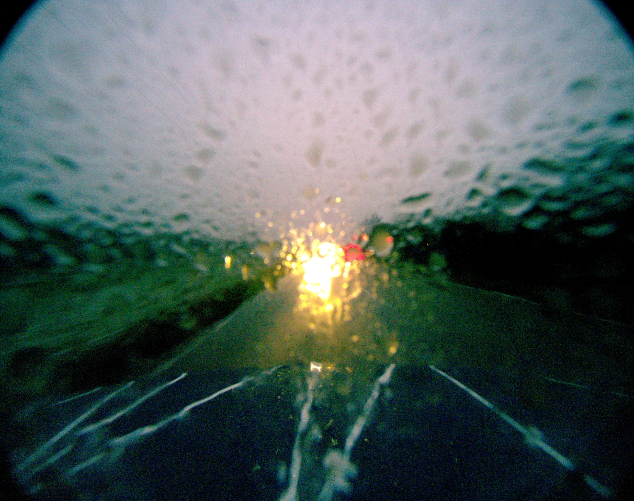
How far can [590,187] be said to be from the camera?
9803mm

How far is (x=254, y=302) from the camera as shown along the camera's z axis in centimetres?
765

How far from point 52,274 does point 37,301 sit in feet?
146

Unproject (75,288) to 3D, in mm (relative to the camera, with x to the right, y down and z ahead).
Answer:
(-37504, 5429, 34340)

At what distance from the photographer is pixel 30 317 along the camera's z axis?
1879cm

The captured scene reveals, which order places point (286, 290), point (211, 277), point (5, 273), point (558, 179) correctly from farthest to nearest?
point (5, 273)
point (211, 277)
point (558, 179)
point (286, 290)

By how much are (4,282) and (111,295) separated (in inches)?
1343

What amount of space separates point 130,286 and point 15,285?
70.3ft

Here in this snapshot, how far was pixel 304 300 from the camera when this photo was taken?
24.7ft

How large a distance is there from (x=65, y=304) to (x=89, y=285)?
1729cm

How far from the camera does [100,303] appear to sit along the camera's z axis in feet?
77.7

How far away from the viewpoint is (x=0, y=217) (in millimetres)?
65699

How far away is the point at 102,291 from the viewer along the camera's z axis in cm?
3098

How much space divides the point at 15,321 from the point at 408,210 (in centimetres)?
3958

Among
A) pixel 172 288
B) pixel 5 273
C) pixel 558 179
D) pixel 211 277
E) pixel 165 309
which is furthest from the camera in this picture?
pixel 5 273

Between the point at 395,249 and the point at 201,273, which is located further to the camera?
the point at 201,273

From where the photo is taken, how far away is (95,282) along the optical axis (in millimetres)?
40716

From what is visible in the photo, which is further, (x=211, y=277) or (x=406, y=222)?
(x=211, y=277)

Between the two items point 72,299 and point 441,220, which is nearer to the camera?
point 441,220

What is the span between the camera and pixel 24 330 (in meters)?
15.4

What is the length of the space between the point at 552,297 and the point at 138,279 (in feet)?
184

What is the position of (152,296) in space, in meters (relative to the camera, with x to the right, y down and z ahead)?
(-19.56, 5.18, 26.29)

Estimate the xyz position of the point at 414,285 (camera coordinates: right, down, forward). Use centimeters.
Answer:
(429, 145, 995)
